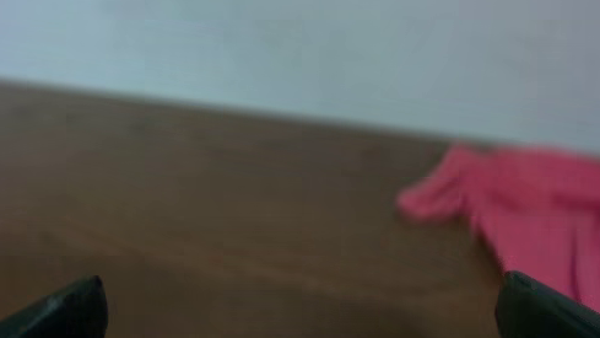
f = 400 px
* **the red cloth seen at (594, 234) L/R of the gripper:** right
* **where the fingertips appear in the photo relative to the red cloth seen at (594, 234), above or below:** below
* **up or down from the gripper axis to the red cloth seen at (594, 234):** down
